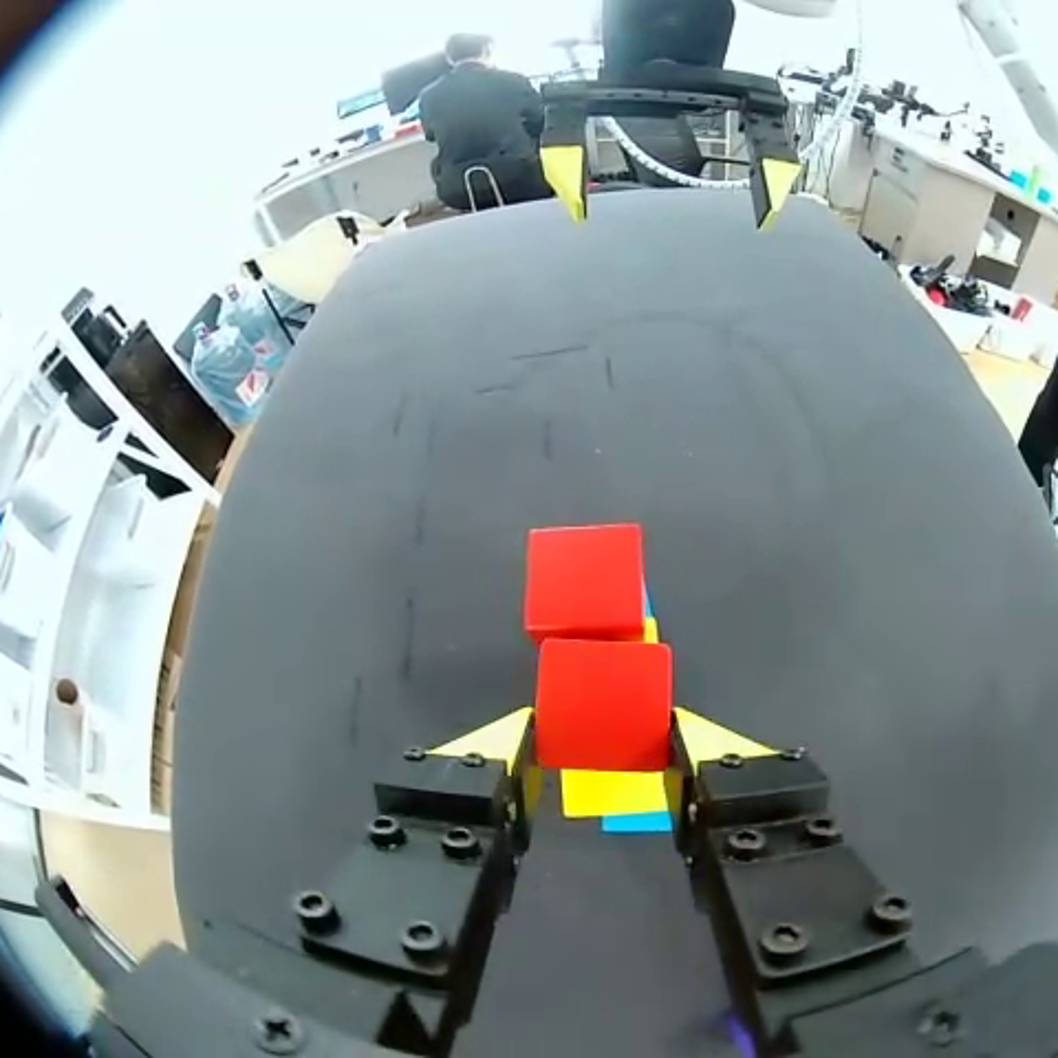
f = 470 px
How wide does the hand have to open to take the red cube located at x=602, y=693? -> 0.031 m
